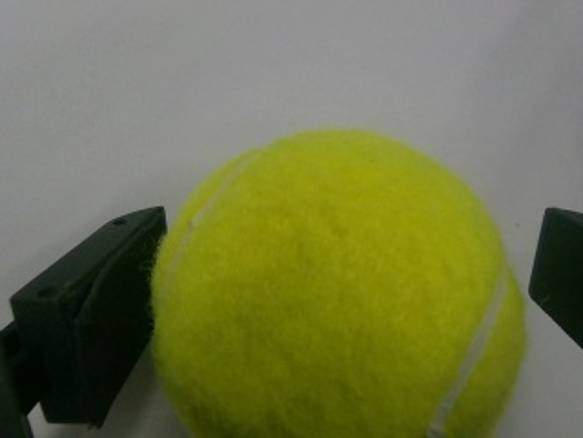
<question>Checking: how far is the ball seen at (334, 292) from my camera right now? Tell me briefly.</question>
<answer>Roughly 0.046m.</answer>
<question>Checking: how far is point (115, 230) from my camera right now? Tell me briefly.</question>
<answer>Roughly 0.080m.</answer>
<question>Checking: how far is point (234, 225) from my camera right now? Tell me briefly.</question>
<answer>Roughly 0.053m.</answer>
